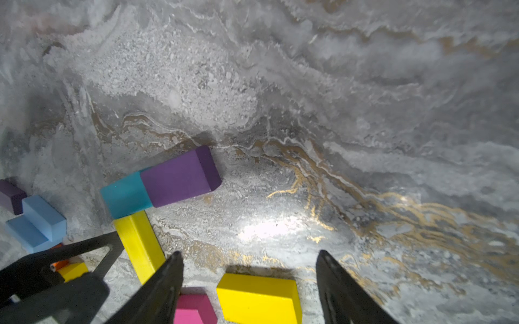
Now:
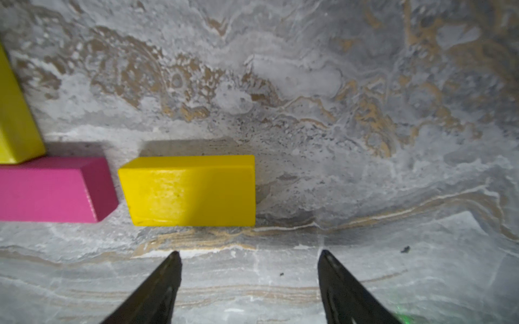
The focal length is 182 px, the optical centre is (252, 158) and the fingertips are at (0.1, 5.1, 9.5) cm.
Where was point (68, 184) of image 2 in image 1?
[193, 320]
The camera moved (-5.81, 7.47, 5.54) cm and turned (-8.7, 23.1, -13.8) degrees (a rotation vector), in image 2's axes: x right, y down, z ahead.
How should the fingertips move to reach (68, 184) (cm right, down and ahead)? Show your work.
In image 1: (193, 320)
Lens distortion: small, but non-square pixels can throw off triangulation
Depth ~ 8.4 cm
Right of the camera = (x - centre x) * depth / focal length = (68 - 252) * 8.4 / 182 = -8.5 cm
Down from the camera = (y - centre y) * depth / focal length = (184 - 158) * 8.4 / 182 = 1.2 cm
Offset = (right, down, depth) - fingertips = (-8.5, 1.2, 8.4) - (0.1, 5.1, 9.5) = (-8.6, -3.9, -1.1) cm
Between the fingers? no
